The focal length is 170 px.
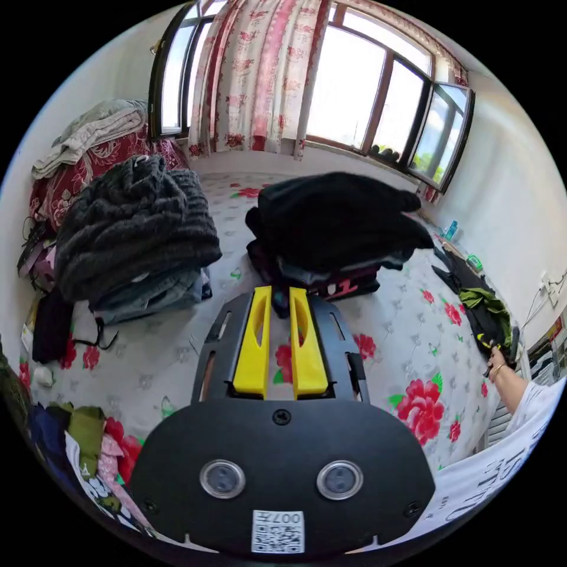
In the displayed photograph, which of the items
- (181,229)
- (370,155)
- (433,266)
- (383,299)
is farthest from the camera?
(370,155)

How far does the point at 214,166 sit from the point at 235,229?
1.049 metres

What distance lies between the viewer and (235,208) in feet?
2.914

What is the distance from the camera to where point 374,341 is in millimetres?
456

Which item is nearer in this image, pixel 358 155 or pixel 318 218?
pixel 318 218

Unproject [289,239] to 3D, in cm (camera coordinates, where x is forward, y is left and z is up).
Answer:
(25.3, -0.8, 7.6)

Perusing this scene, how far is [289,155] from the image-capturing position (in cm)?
122.3

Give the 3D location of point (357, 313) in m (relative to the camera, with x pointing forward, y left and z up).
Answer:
(0.517, -0.241, -0.085)

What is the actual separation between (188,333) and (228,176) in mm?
1450

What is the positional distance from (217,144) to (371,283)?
1.503 metres

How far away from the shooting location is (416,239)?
1.010ft

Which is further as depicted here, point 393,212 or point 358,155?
point 358,155

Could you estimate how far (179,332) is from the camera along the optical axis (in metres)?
0.394

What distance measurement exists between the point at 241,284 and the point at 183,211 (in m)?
0.313

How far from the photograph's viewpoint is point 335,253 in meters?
0.254

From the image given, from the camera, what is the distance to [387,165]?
139.9cm

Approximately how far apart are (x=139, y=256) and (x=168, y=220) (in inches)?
3.33

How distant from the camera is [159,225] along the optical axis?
0.225m

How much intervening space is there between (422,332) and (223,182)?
5.391 ft

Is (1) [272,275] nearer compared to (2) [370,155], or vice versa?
(1) [272,275]

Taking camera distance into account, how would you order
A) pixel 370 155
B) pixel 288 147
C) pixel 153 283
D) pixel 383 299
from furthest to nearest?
pixel 370 155 → pixel 288 147 → pixel 383 299 → pixel 153 283

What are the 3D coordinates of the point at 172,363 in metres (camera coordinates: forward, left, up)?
(0.336, 0.283, -0.189)

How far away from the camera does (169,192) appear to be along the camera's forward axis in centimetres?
25.7
